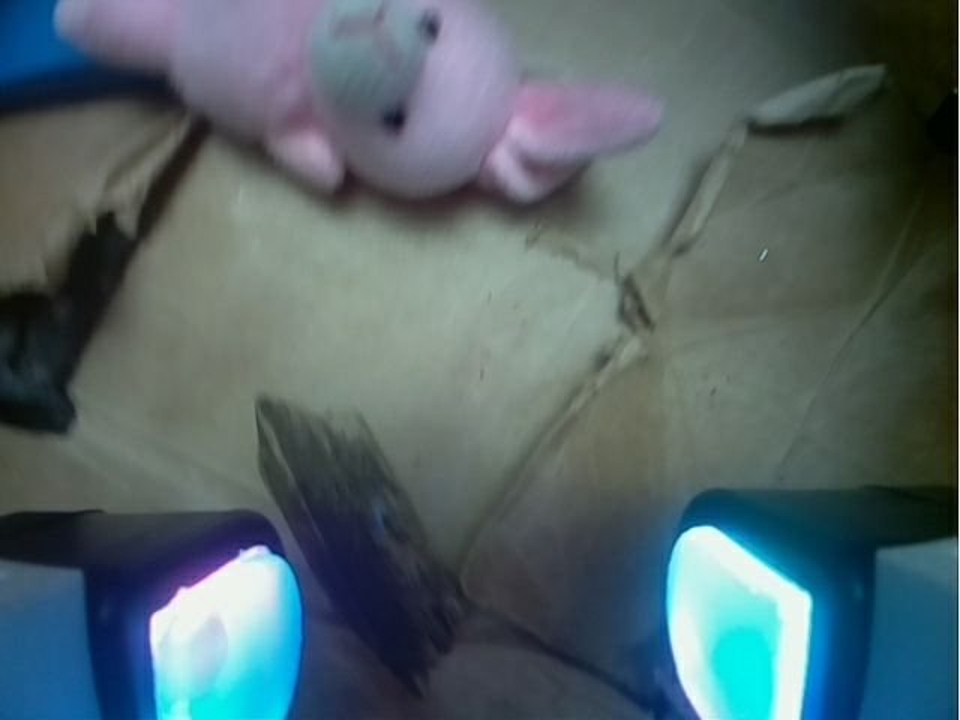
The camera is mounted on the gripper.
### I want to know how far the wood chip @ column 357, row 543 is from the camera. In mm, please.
About 113 mm from the camera.

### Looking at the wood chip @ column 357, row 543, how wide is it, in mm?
Looks like 27 mm.

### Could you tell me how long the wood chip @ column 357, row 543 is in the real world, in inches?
2.8 in, roughly.

